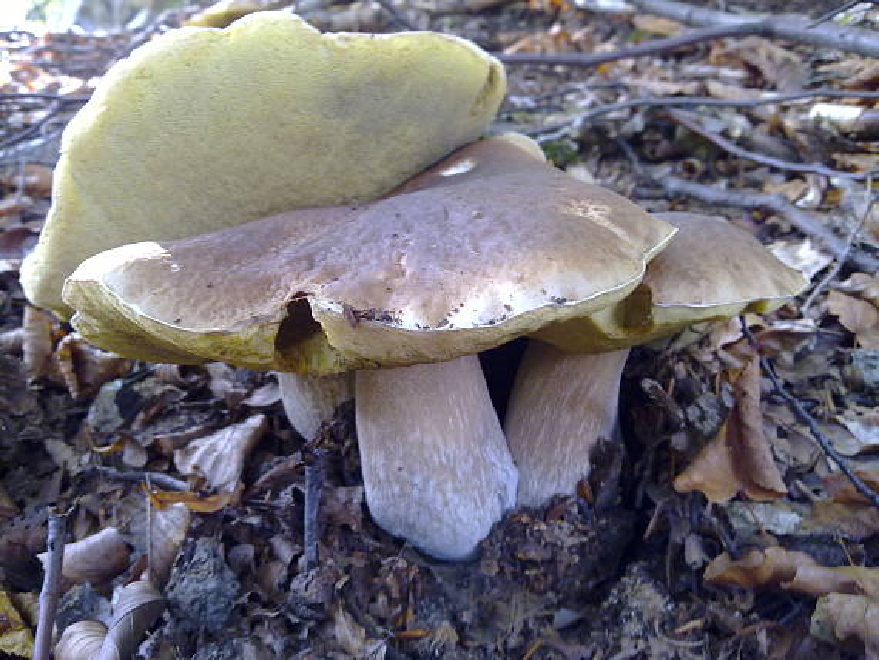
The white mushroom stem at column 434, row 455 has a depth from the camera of 9.9 inches.
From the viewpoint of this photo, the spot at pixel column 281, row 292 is 7.6 inches away.
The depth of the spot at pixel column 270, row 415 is 12.7 inches.
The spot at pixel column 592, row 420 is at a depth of 10.7 inches.
